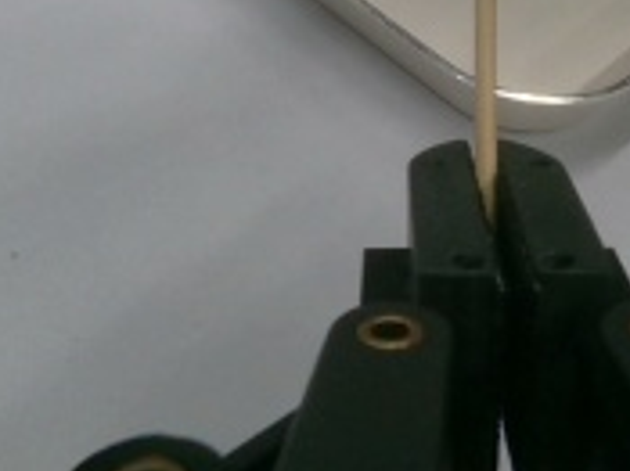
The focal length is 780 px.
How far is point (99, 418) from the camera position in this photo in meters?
0.142

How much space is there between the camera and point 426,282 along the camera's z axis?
0.077m

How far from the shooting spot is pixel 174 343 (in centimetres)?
14.9

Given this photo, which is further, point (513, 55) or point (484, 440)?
point (513, 55)

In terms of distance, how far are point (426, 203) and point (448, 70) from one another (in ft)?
0.257

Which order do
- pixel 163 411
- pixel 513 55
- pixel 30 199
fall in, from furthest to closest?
pixel 513 55 → pixel 30 199 → pixel 163 411

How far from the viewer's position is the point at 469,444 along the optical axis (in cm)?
7.9

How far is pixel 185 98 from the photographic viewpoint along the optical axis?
0.590 ft

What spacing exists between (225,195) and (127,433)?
51 millimetres

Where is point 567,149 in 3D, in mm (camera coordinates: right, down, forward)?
(58, -20, 173)

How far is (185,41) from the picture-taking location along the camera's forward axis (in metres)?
0.189

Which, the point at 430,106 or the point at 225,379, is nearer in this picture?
the point at 225,379

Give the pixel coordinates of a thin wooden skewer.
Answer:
(487, 1)

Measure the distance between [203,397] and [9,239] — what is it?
52 mm

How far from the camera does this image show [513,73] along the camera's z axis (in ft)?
0.600

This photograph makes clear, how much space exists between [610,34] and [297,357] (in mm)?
116

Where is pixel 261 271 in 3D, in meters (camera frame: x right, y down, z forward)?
(-0.010, 0.007, 0.157)

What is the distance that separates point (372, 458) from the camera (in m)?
0.058
